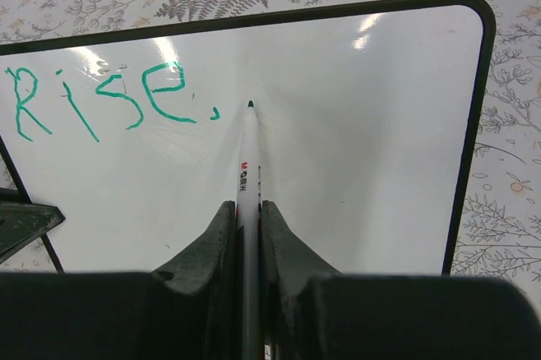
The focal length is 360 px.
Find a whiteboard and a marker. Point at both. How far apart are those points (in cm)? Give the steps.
Whiteboard: at (117, 134), depth ~ 22.1 cm
Marker: at (248, 162), depth ~ 15.6 cm
Difference across the image ~ 8.4 cm
Depth difference = 22.1 - 15.6 = 6.5 cm
Total distance = sqrt(difference across the image**2 + depth difference**2) = sqrt(8.4**2 + 6.5**2) = 10.6 cm
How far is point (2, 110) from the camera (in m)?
0.22
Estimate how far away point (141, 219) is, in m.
0.25
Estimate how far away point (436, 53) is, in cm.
18.2
